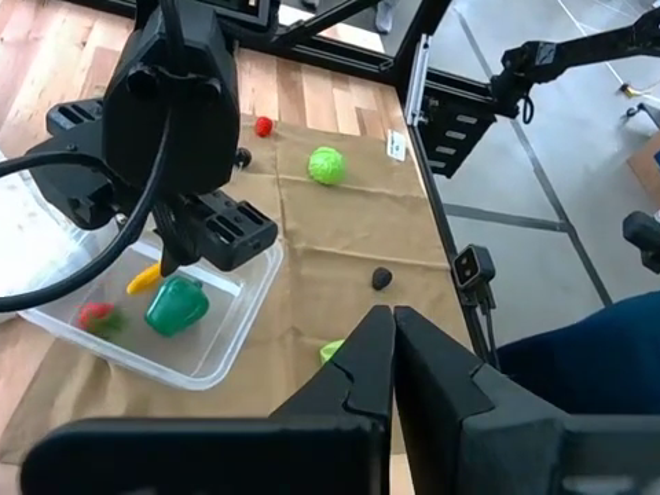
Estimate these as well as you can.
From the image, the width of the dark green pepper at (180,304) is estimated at 4.2 cm.
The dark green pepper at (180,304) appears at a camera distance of 39.6 cm.
